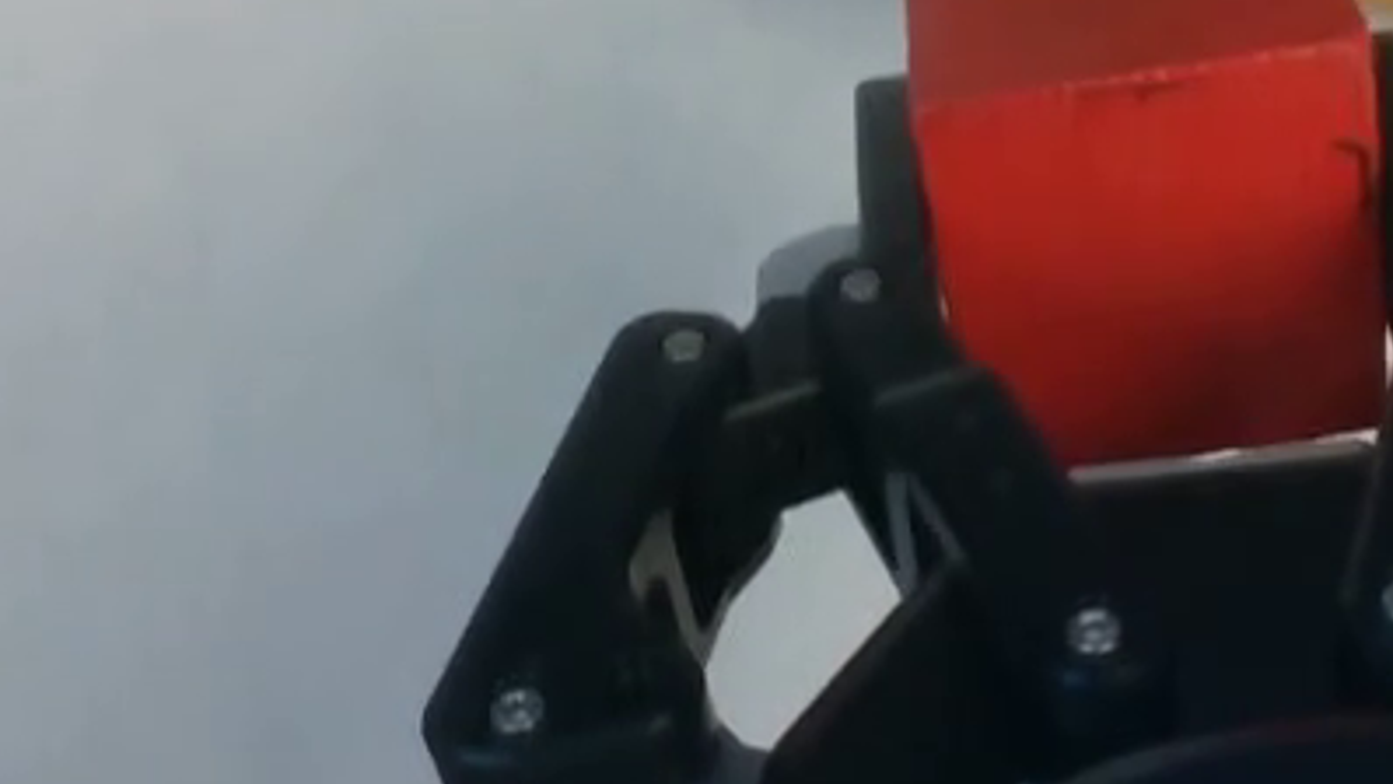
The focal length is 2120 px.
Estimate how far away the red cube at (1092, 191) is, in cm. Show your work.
True span ≈ 4.1 cm
Edges: (928, 220), (1380, 143)
Span in the image = sqrt((1380 - 928)^2 + (220 - 143)^2) = 459 px
Distance from the camera = focal length * true span / span in the image = 2120 * 4.1 / 459 = 18.9 cm
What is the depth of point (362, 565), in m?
0.464
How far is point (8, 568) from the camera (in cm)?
46.1
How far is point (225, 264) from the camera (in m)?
0.435
